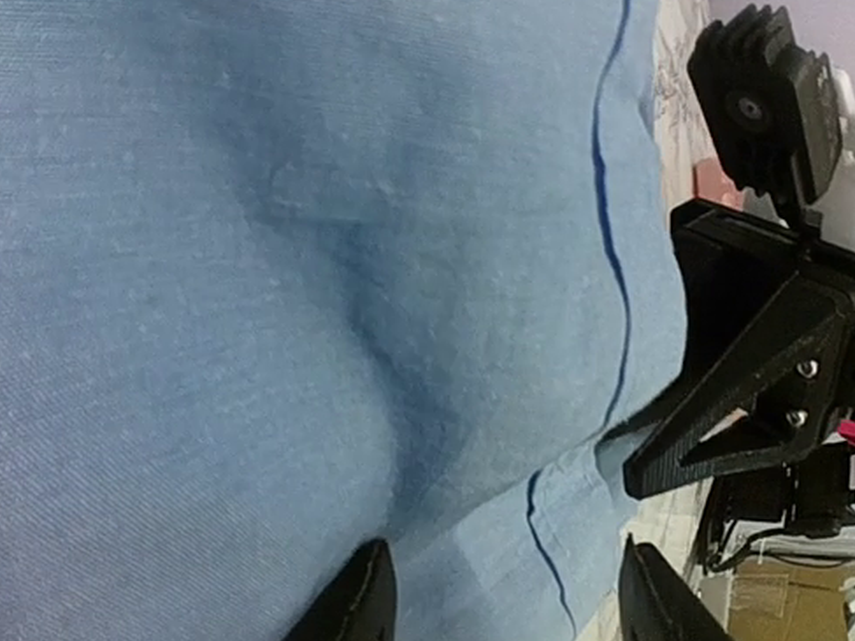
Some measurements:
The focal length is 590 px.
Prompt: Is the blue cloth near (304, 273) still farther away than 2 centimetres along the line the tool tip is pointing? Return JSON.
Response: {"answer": false}

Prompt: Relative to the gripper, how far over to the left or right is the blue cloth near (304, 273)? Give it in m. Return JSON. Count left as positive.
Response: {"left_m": 0.027}

